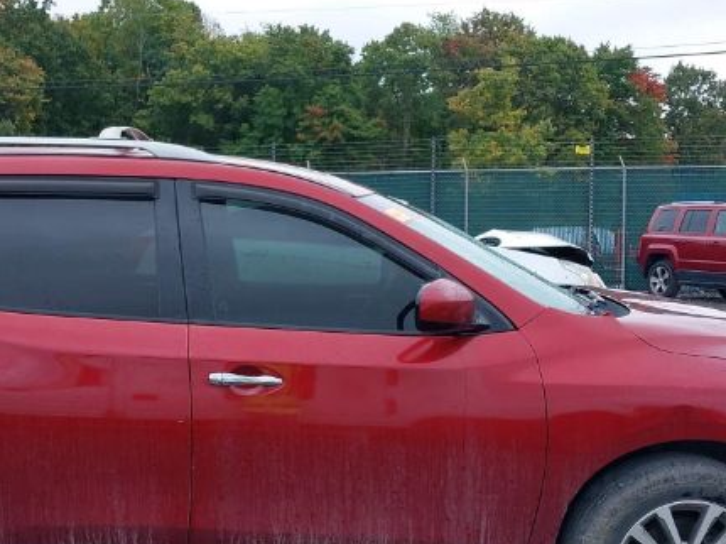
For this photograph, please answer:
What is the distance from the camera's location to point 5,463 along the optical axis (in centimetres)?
384

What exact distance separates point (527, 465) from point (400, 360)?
57 cm

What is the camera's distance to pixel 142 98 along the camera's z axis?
219 ft

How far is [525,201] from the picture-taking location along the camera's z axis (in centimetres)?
2322

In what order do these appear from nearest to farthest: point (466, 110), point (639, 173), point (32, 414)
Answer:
point (32, 414), point (639, 173), point (466, 110)

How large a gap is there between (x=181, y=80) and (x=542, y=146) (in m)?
19.8

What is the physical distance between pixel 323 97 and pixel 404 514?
54103 millimetres

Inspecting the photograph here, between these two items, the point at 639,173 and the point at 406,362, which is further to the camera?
the point at 639,173

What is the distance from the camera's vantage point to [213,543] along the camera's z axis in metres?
3.89

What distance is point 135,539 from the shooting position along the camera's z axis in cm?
388

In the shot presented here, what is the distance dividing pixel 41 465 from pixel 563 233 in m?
20.0

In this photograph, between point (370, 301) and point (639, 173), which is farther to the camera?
point (639, 173)

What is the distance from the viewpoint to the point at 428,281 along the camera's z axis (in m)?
4.04

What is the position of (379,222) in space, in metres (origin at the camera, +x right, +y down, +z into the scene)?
(0.06, -0.18, 4.12)

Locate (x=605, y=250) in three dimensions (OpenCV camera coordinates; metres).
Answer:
(4.83, -0.39, 23.07)

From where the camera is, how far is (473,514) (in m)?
3.89

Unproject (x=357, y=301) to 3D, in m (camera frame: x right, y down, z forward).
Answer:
(-0.02, 0.11, 4.00)

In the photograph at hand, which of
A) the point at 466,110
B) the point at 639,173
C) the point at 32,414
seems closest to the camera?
the point at 32,414

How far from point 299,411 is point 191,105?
181 feet

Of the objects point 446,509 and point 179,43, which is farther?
point 179,43

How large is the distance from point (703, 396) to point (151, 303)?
195cm

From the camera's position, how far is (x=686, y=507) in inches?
155

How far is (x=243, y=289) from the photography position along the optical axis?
398cm
